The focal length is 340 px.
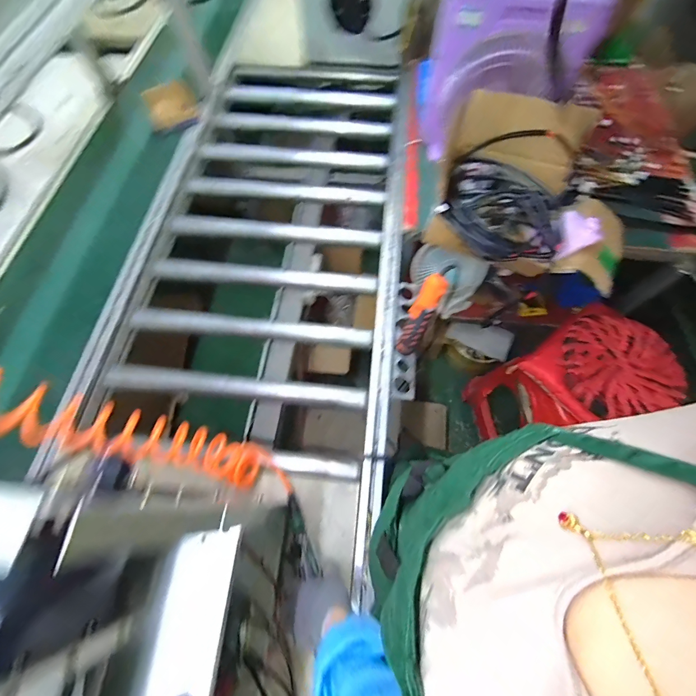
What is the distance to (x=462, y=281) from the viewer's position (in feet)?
3.118

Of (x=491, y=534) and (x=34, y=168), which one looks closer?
(x=491, y=534)

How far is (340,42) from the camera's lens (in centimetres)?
108.4

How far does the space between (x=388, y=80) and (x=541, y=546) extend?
1.399 m

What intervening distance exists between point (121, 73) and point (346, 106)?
0.784m

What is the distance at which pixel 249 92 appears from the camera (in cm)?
111.6

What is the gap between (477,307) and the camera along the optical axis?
117.7 centimetres

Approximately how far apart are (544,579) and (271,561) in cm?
50.9

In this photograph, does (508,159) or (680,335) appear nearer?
(508,159)

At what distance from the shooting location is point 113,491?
222 millimetres

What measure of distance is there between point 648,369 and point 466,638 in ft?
3.160

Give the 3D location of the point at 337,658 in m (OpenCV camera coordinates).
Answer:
(-0.013, 0.357, 0.389)

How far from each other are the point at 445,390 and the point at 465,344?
0.667ft

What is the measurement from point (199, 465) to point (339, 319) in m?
0.907

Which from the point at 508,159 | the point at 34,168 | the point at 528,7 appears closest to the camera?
the point at 528,7

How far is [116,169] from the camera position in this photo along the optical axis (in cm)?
100.0

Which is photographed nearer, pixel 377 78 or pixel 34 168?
pixel 34 168

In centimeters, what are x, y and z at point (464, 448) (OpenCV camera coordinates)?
(46.4, 40.2, 135.0)

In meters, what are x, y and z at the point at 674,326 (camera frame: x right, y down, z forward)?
(1.031, -0.066, 1.067)

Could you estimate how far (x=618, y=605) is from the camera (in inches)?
6.32

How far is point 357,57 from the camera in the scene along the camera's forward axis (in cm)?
111.1

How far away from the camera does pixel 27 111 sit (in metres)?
1.046

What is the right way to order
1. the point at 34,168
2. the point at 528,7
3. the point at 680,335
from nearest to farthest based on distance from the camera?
1. the point at 528,7
2. the point at 34,168
3. the point at 680,335
